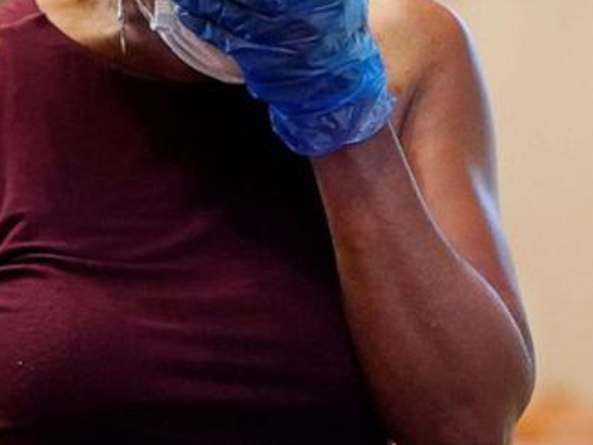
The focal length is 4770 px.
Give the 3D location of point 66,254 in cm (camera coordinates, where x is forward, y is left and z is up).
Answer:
(289, 14, -2)

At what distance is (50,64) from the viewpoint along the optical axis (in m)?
3.01

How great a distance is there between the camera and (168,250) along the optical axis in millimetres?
2888

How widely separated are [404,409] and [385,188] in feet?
0.44

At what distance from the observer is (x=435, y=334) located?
2825mm

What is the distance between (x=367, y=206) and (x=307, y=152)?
0.16 feet

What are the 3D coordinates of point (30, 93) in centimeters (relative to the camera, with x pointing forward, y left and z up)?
(299, 17, 8)

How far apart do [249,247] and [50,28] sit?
0.79 ft

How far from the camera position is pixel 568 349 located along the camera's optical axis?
19199mm

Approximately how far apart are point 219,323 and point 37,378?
0.11 metres

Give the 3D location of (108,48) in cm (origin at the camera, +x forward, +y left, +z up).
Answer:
(303, 12, 11)

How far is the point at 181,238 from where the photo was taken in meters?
2.89

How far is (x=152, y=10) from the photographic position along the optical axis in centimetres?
294

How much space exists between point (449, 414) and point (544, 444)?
1371 centimetres

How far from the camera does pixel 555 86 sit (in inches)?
765

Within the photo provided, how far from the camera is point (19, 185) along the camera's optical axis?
2916 mm

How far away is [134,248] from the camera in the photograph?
289cm

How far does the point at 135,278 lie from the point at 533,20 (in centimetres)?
1677
